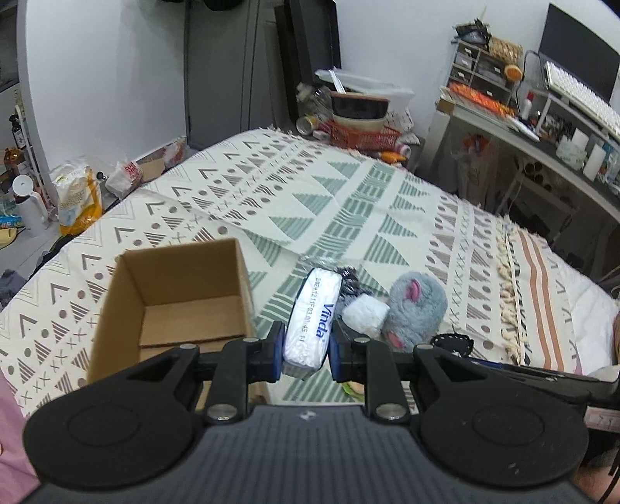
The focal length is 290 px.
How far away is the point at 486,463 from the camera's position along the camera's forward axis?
0.04 meters

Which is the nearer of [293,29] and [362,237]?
[362,237]

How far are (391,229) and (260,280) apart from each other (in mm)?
247

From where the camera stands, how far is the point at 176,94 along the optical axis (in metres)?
1.33

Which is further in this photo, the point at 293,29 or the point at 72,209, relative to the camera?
the point at 72,209

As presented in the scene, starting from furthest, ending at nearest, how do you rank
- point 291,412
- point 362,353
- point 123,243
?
1. point 123,243
2. point 362,353
3. point 291,412

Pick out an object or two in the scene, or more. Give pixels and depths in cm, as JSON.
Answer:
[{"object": "patterned bed", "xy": [349, 194], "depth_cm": 56.7}]

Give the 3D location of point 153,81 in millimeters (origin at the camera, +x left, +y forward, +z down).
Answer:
(801, 1142, -925)

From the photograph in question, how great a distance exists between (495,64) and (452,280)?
735 mm

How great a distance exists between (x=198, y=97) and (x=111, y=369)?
1.60m

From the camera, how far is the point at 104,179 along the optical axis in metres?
1.13

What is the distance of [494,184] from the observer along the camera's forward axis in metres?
0.82

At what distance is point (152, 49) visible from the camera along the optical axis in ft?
3.32

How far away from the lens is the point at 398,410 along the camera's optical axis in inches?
2.37

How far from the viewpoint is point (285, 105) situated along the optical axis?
32.11 inches

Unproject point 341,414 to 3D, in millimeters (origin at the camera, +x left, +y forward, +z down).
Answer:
(-8, 60, 36)

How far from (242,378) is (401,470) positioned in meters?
0.05

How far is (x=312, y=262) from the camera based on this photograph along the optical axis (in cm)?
40.5
